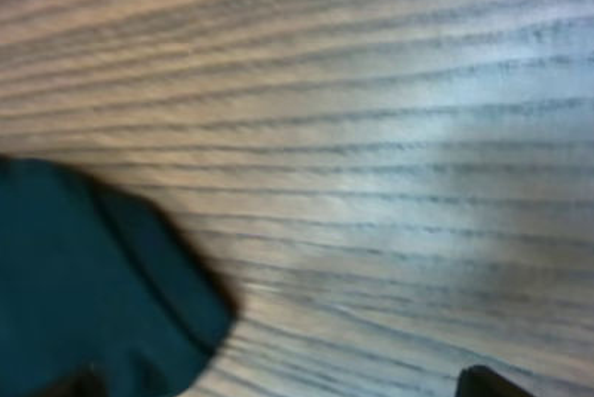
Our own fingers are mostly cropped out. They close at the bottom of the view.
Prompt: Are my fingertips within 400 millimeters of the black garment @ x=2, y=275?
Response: Yes.

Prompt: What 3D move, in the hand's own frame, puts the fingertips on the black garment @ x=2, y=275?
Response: 117 millimeters to the left, then 37 millimeters down, then 100 millimeters forward.

